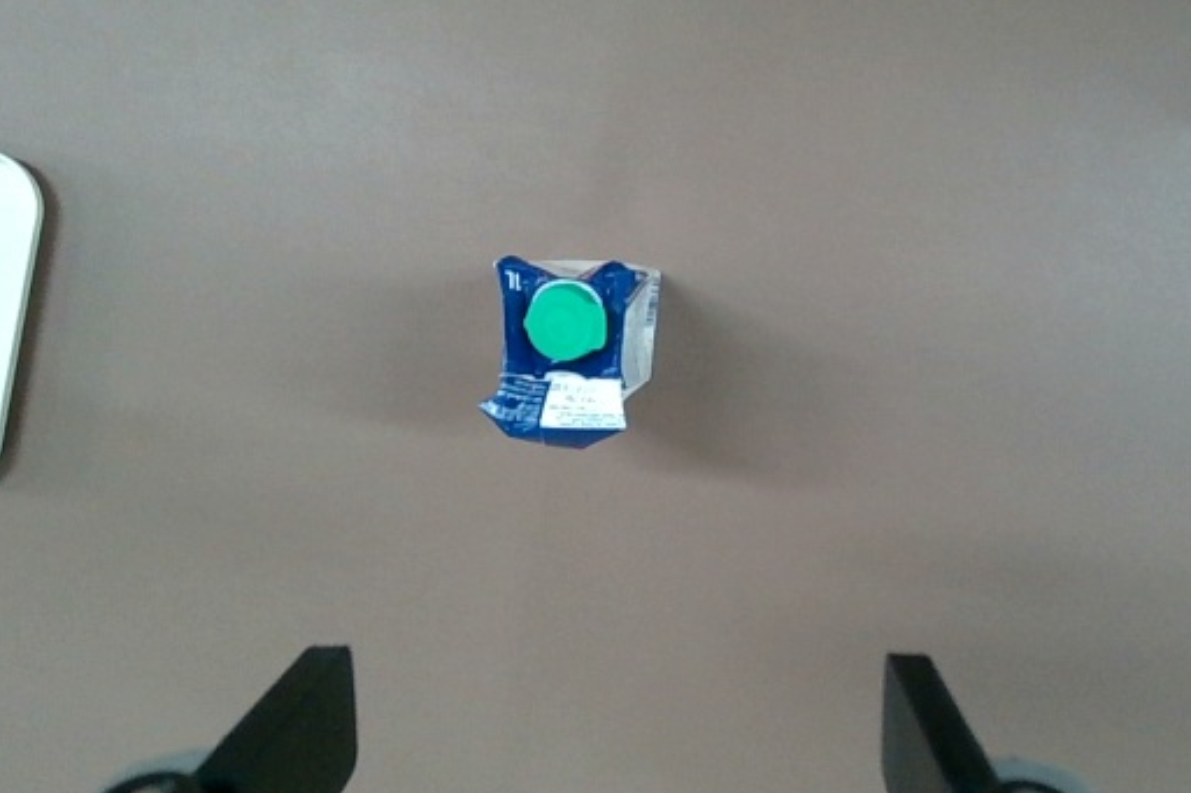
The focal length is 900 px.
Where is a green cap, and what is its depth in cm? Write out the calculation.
Location: (566, 322)
Edge pixels: (526, 332), (603, 306)
Span in pixels = sqrt((603 - 526)**2 + (332 - 306)**2) = 81 px
Actual span ~ 3.5 cm
Distance from the camera = focal length * actual span / span in pixels = 900 * 3.5 / 81 = 38.9 cm
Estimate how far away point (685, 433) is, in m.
0.58
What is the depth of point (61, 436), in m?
0.58
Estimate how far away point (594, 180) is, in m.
0.56
